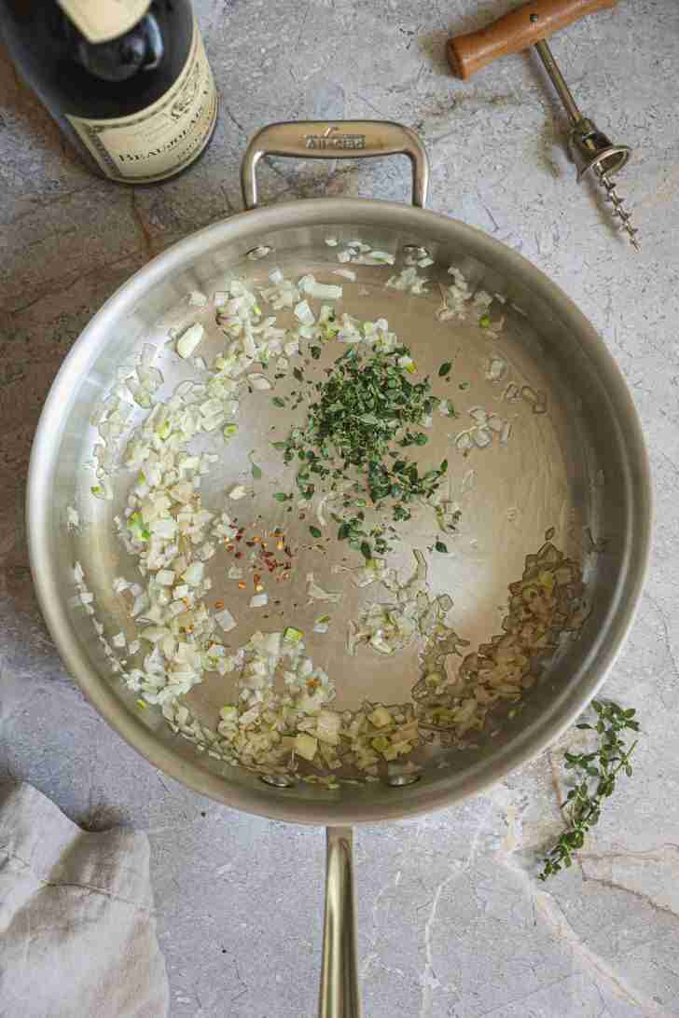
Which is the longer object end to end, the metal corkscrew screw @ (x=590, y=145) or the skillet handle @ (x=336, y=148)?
The metal corkscrew screw.
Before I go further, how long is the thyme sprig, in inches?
3.9 in.
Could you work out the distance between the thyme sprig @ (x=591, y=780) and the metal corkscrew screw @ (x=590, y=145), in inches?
13.0 in.
